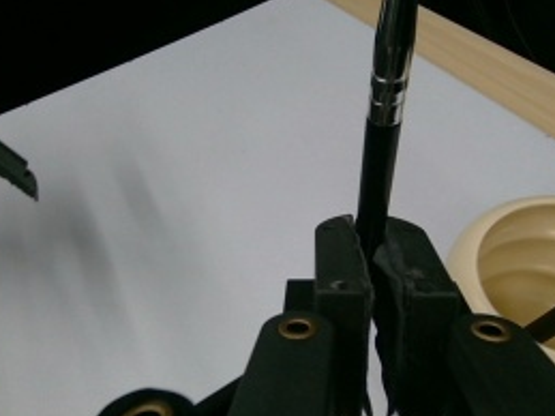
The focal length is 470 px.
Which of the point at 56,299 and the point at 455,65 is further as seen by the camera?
the point at 455,65

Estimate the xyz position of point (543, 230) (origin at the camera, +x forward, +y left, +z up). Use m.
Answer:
(0.228, -0.137, -0.012)

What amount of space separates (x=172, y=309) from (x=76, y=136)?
0.851ft

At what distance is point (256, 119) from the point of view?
0.464 m

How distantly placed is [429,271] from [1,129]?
57.7cm

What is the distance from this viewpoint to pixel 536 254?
23.9 cm

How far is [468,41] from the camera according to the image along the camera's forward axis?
0.514m

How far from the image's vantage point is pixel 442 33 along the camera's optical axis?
1.758ft

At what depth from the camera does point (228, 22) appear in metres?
0.603

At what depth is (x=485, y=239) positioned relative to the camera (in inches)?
8.39

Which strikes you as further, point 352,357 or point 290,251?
point 290,251

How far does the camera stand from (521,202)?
8.47 inches

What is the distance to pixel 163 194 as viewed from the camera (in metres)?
0.424

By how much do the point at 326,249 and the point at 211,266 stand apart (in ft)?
0.903

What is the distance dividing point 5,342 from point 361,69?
0.396 meters

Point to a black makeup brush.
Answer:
[382,123]

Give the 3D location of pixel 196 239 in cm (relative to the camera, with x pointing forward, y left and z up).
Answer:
(38.1, 6.4, -2.5)

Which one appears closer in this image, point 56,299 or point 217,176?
point 56,299
